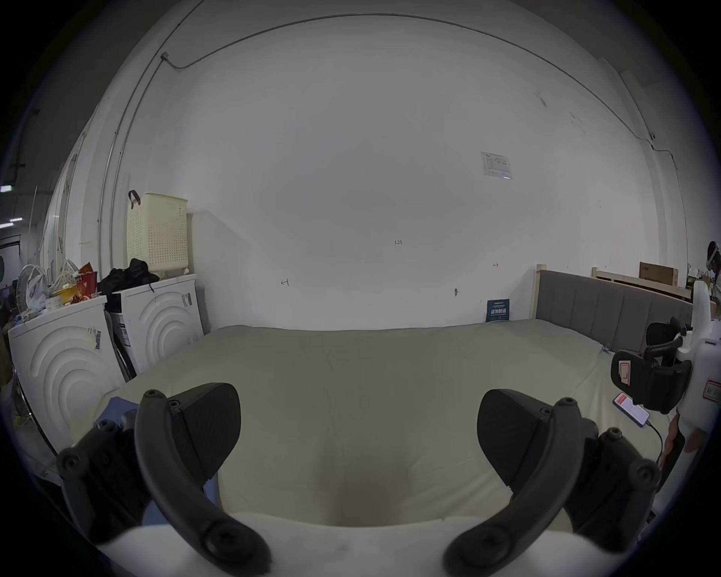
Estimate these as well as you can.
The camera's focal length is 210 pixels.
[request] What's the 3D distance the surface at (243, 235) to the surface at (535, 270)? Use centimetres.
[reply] 185.6
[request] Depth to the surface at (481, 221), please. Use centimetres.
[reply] 107.0
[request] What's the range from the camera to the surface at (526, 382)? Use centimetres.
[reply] 50.2
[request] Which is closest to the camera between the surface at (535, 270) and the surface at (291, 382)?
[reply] surface at (291, 382)
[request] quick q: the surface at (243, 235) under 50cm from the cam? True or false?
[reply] false
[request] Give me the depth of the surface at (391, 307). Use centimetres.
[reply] 115.9
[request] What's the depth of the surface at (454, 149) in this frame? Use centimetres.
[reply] 100.5
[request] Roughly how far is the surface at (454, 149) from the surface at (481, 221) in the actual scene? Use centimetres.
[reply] 46.0
